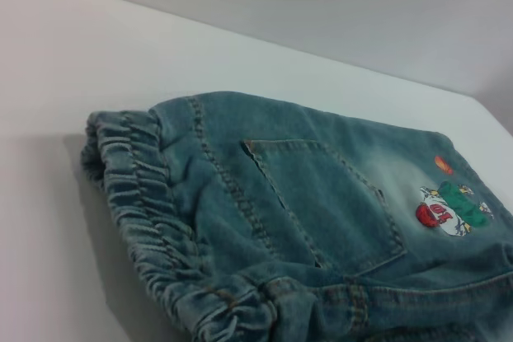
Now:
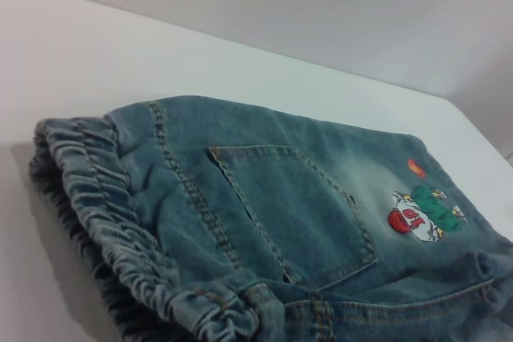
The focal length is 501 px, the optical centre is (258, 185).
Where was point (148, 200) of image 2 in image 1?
[187, 190]
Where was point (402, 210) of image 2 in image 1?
[429, 205]
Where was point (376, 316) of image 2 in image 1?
[407, 301]
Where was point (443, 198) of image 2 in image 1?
[470, 194]
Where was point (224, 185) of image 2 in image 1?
[258, 177]
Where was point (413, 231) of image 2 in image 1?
[441, 225]
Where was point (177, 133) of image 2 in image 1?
[214, 127]
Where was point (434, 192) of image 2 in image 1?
[461, 188]
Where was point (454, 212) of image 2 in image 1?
[482, 208]
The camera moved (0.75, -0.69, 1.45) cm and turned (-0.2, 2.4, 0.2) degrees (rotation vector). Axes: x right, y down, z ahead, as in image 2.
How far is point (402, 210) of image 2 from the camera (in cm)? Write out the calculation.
Match in image 1: (429, 205)
Lens distortion: small
With the camera's turn undone = (429, 205) rotated by (0.2, -2.4, -0.2) degrees = (406, 202)
Disparity in y = 202 - 210 = -8 px, too small to triangulate
Estimated depth: about 46.3 cm
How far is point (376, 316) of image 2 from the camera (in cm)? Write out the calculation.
Match in image 1: (407, 301)
Lens distortion: small
With the camera's turn undone = (407, 301) rotated by (0.2, -2.4, -0.2) degrees = (385, 297)
Disparity in y = 297 - 316 = -19 px
Pixels from centre = 297 - 185 = 112 px
Depth = (focal length * move down - pixels from centre * move ahead) / disparity = (501 * (-0.69) - 112 * 1.45) / (-19) = (-345.69 - 162.4) / (-19) = -508.09 / (-19) = 26.7 cm
